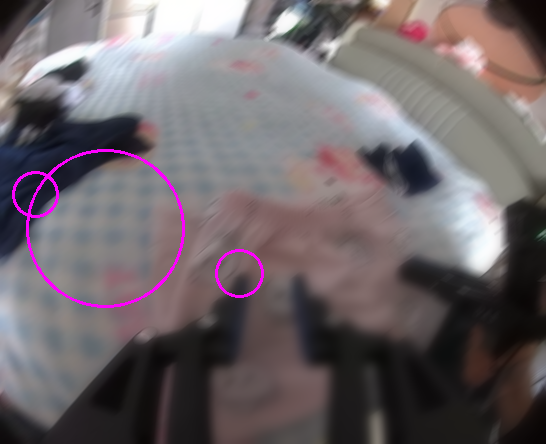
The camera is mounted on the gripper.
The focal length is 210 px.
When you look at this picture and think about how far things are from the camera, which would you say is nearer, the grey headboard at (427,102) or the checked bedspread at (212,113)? The checked bedspread.
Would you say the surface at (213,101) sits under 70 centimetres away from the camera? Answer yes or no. Yes.
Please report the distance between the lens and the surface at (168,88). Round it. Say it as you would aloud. Thirty-three centimetres.
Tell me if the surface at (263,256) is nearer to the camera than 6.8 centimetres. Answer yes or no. No.
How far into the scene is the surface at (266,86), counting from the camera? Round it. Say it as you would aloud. Forty-eight centimetres.
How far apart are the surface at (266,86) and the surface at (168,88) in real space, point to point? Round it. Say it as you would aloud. Twenty-seven centimetres.
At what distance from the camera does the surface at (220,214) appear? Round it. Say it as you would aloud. Fifteen centimetres.
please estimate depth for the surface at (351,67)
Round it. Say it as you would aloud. Ninety-three centimetres.
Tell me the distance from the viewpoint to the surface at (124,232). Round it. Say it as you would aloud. Fourteen centimetres.
